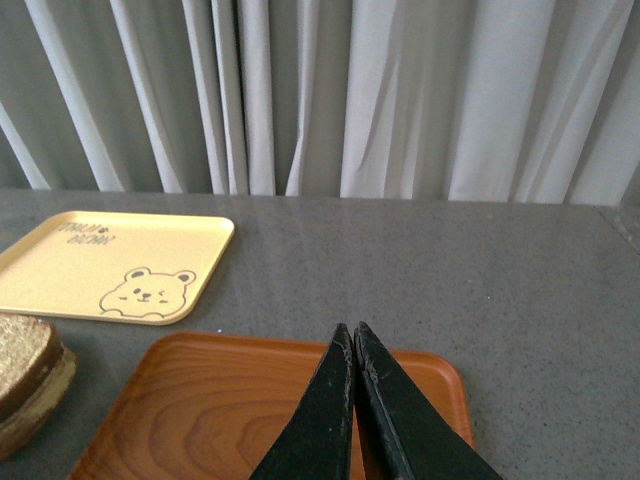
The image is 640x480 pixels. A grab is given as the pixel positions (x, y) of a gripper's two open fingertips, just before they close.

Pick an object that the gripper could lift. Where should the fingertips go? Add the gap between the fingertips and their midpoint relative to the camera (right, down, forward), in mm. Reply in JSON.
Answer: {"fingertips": [[435, 390], [465, 374]], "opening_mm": 37, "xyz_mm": [122, 129, 370]}

